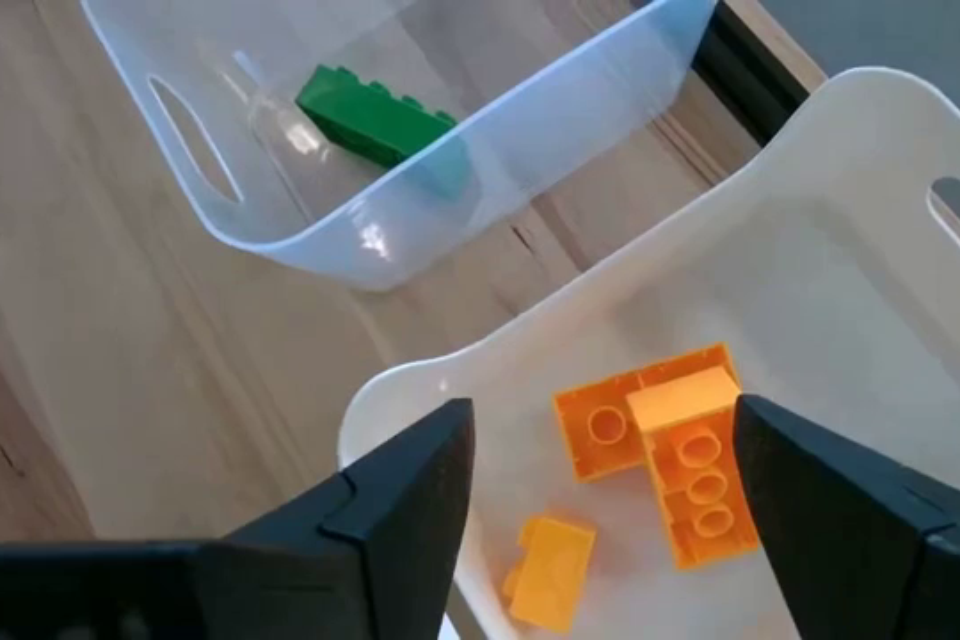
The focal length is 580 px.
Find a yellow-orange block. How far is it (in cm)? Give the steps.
Position in the image: (541, 587)
Endpoints: (521, 563), (582, 582)
Apparent span = √((582 − 521)² + (582 − 563)²) = 64 px
Actual span ≈ 2.0 cm
Distance from the camera = focal length × actual span / apparent span = 580 × 2.0 / 64 = 18.1 cm
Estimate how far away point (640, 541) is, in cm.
21.4
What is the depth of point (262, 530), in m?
0.061
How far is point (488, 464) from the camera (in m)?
0.225
